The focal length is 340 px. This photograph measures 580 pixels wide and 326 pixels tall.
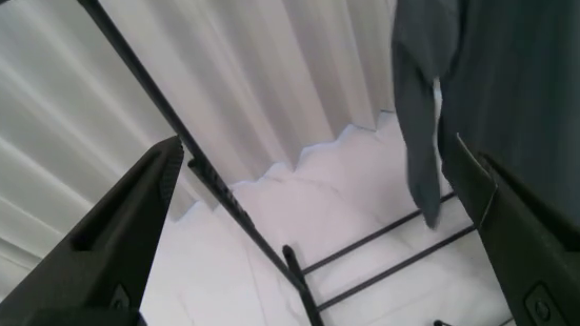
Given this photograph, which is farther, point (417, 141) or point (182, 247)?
point (182, 247)

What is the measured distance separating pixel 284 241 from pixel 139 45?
87.6 centimetres

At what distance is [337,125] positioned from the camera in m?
1.58

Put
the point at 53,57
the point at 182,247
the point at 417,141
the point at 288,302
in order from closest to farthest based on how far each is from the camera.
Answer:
the point at 417,141, the point at 53,57, the point at 288,302, the point at 182,247

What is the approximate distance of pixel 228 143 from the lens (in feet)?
4.75

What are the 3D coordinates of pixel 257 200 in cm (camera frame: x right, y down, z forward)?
(-14.7, 16.7, 154.8)

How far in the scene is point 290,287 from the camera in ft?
4.06

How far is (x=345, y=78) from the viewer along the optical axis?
1.43 metres

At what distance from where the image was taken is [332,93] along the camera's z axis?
146.7 cm

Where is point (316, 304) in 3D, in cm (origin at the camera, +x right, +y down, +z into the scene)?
(8.8, 47.8, 116.8)

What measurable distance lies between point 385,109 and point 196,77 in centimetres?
87.3

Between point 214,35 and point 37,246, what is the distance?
115.2 cm

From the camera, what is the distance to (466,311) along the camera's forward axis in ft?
3.34

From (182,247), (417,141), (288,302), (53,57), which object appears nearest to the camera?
(417,141)

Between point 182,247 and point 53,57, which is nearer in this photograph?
point 53,57

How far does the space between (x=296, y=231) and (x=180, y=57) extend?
783 millimetres

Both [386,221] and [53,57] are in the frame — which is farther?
[386,221]

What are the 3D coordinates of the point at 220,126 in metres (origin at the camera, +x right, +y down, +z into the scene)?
(-0.280, -0.147, 1.381)

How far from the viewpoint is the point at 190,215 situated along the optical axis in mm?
1616

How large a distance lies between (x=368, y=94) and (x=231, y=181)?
2.432ft

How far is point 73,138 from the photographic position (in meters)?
1.21

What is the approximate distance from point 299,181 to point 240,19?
0.72 metres

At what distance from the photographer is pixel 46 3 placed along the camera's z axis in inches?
36.12
